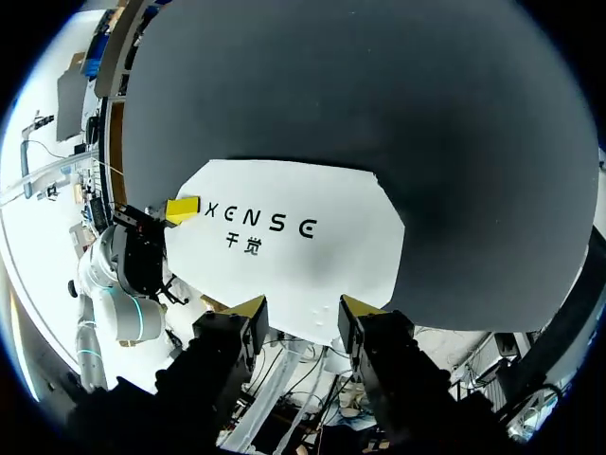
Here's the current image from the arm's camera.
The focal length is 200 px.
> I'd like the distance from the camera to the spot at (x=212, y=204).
I'd estimate 19.2 centimeters.
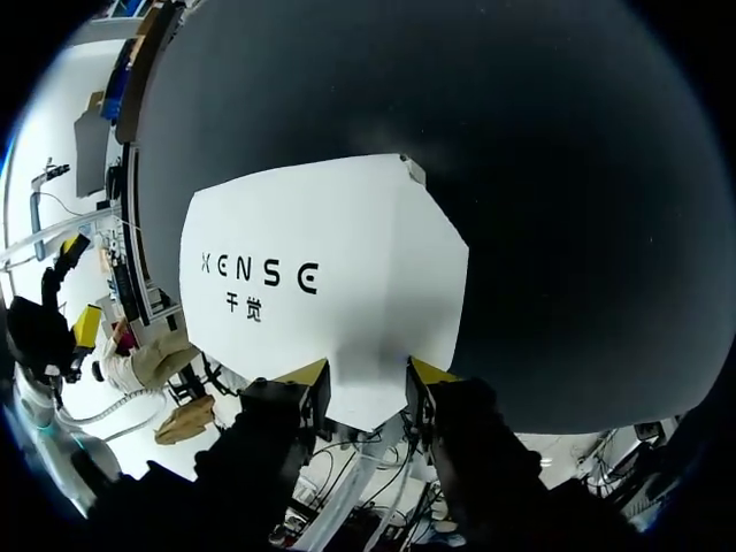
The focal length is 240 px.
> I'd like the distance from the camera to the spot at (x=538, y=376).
I'd estimate 12.7 centimeters.
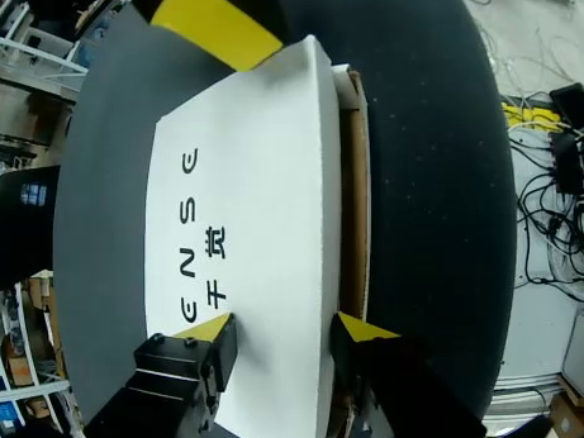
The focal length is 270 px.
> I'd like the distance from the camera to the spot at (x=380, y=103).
I'd estimate 14.8 centimeters.
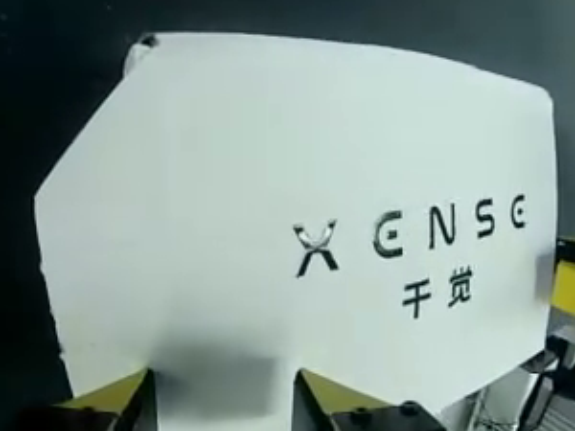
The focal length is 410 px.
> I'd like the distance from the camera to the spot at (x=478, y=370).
I'd estimate 18.2 centimeters.
